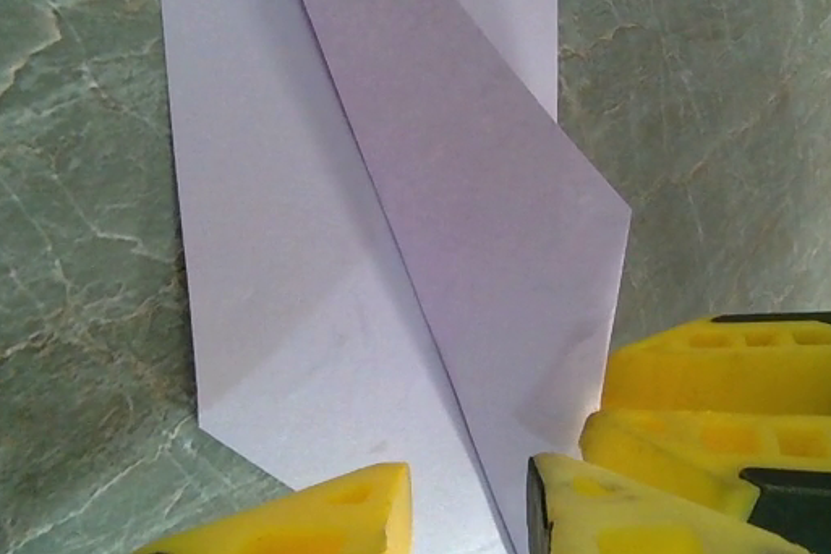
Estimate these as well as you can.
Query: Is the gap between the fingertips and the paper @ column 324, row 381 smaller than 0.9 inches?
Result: no
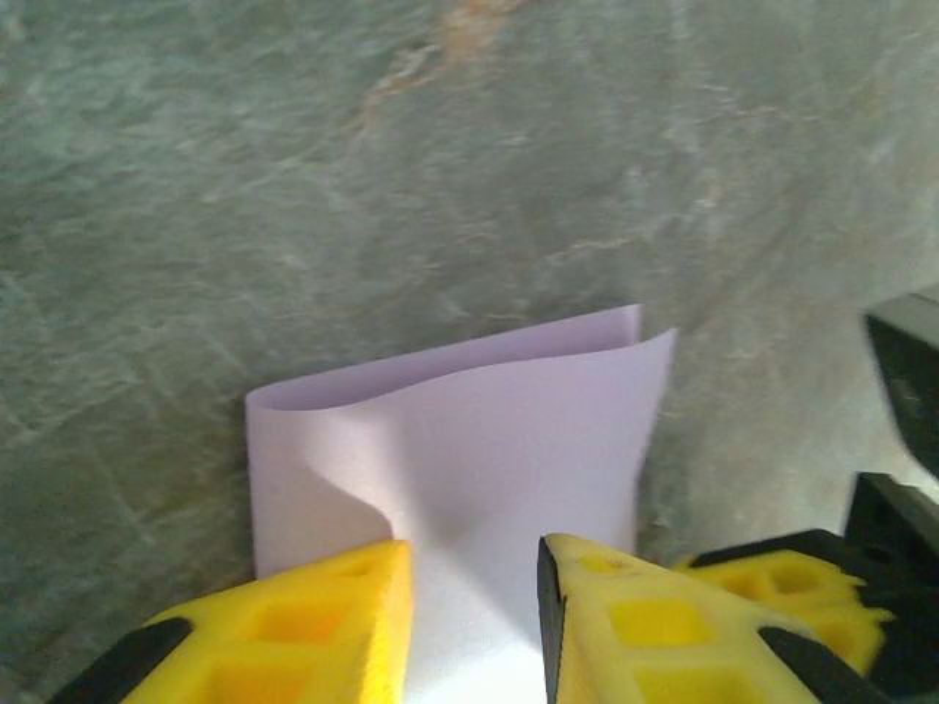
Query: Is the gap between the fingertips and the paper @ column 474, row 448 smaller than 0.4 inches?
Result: no
